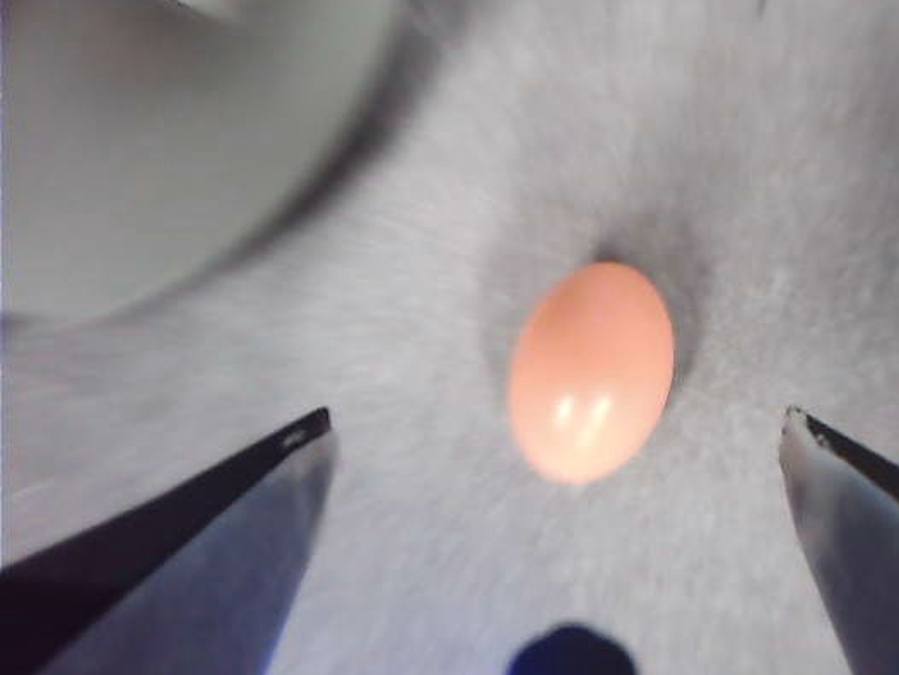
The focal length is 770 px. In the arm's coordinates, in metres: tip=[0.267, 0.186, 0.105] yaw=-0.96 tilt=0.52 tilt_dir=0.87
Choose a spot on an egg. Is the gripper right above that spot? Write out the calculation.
Egg: pixel (590, 371)
Going straight down, the gripper lands at: (590, 414)
Error right in the image ≈ 0.000 m
Error up in the image ≈ 0.010 m
Image right, in the arm's axes = (cos(yaw), sin(yaw)) = (cos(-0.96), sin(-0.96)) = (0.574, -0.819)
Image up, in the arm's axes = (-sin(yaw), cos(yaw)) = (0.819, 0.574)
Move = error right × image right + error up × image up = 0.000 × (0.574, -0.819) + 0.010 × (0.819, 0.574) = (0.008, 0.006) m
Goal = tip + move = (0.267, 0.186) + (0.008, 0.006) = (0.275, 0.192) m
Distance to move = √(0.008² + 0.006²) = 0.010 m
Lined up (within 0.02 m)? 0.010 < 0.02, so yes
